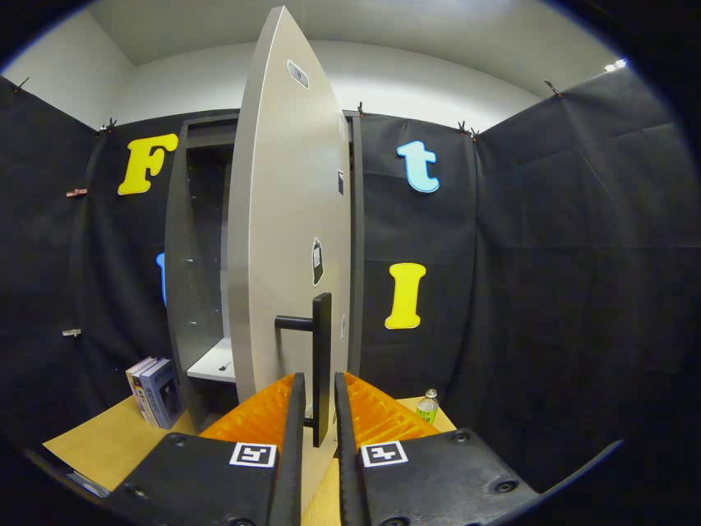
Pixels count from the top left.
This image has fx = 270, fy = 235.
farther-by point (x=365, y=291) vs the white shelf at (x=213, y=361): 57cm
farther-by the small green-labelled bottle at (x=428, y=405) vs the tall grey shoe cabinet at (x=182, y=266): 16cm
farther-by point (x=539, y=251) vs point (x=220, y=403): 23cm
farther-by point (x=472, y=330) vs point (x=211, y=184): 54cm
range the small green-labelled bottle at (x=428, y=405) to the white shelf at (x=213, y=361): 60cm
